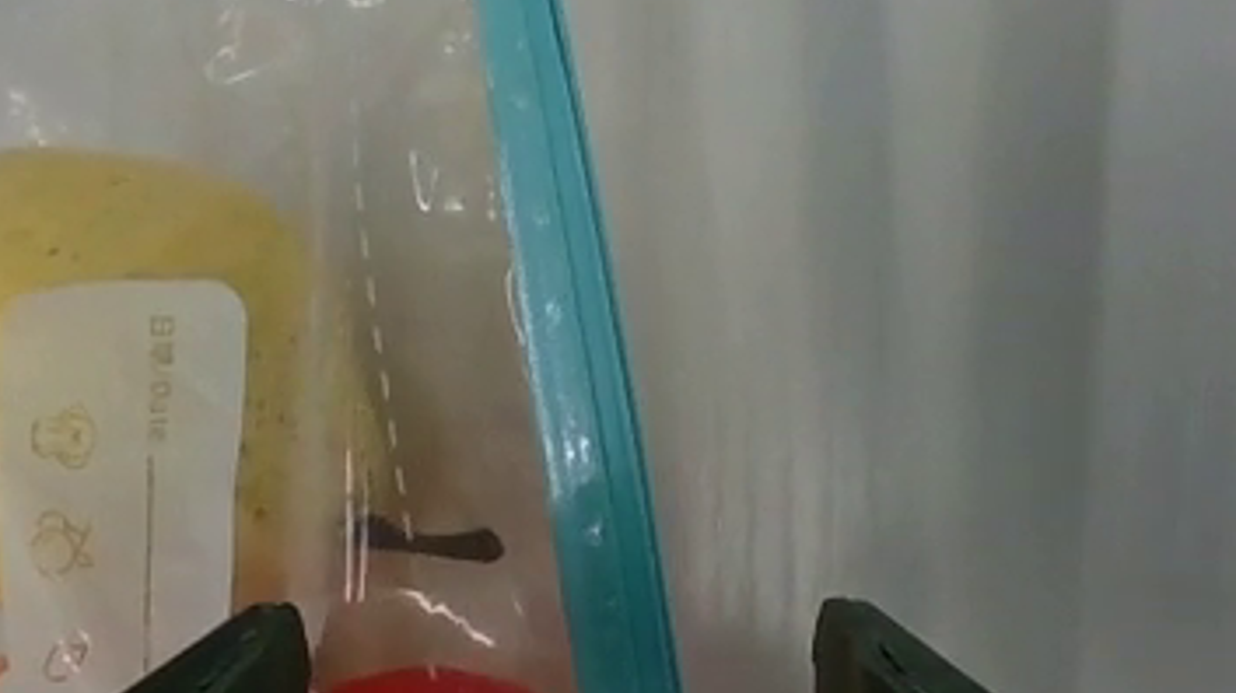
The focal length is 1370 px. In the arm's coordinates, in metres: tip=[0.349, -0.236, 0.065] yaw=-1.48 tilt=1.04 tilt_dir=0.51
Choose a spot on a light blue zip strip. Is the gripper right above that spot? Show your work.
Light blue zip strip: at (572, 320)
Going straight down, the gripper lands at: (758, 613)
Error right in the picture ≈ 0.007 m (measured in the arm's xy plane; from this camera angle, the point appears left of the landing spot)
Error up in the picture ≈ 0.033 m
Picture right, in the arm's axes = (cos(yaw), sin(yaw)) = (cos(-1.48), sin(-1.48)) = (0.091, -0.996)
Picture up, in the arm's axes = (-sin(yaw), cos(yaw)) = (0.996, 0.091)
Move = error right × picture right + error up × picture up = 0.007 × (0.091, -0.996) + 0.033 × (0.996, 0.091) = (0.034, -0.004) m
Target = tip + move = (0.349, -0.236) + (0.034, -0.004) = (0.383, -0.240) m
Distance to move = √(0.034² + (-0.004)²) = 0.034 m
Lined up (within 0.02 m)? 0.034 ≥ 0.02, so no
